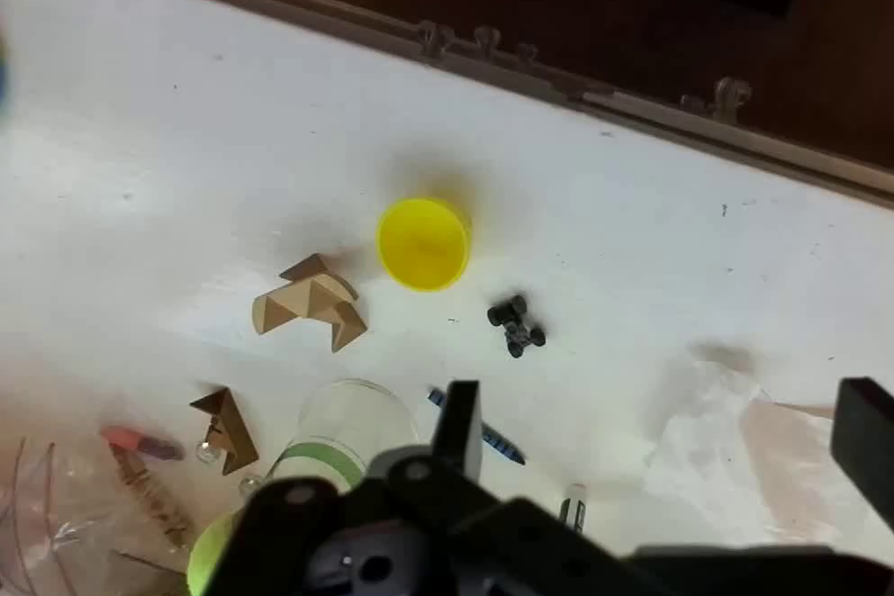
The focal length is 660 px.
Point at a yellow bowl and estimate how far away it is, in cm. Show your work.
Location: (422, 232)
Edge pixels: (424, 198), (424, 291)
Apparent size = 291 - 198 = 93 px
True size ≈ 5.7 cm
Distance = focal length × true size / apparent size = 660 × 5.7 / 93 = 40.5 cm
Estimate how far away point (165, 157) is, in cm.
44.5
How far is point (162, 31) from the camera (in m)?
0.413
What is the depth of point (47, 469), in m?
0.567
